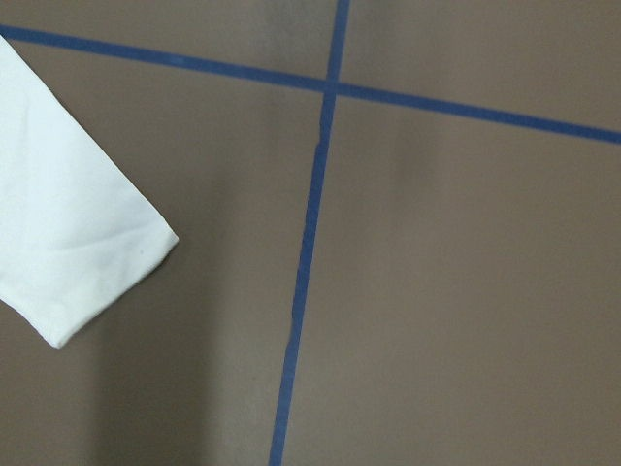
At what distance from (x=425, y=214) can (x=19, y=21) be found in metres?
0.344

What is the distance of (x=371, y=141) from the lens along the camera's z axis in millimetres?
354

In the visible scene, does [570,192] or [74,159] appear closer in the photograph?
[74,159]

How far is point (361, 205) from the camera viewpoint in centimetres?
35.4

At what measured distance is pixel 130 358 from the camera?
0.343 m

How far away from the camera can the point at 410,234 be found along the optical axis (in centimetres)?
35.6

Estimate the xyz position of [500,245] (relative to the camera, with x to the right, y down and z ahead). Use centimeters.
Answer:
(15.2, 1.1, 36.1)

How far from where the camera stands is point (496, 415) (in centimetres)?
36.1

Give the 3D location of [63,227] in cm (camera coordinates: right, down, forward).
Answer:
(-18.7, -0.3, 33.8)

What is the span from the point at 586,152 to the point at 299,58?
245 mm

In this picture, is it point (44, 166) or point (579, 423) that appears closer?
point (44, 166)

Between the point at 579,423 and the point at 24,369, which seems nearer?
the point at 24,369

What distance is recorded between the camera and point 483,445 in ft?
1.183

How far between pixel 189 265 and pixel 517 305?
10.35 inches

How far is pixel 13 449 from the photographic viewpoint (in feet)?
1.107

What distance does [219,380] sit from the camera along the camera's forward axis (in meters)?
0.347

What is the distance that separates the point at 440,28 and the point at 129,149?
0.261 metres

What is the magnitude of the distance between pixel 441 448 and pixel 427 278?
0.136 metres

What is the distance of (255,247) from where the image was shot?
0.349 m

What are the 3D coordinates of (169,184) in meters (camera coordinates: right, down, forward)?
(-0.109, -0.036, 0.345)

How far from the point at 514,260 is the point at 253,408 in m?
0.238
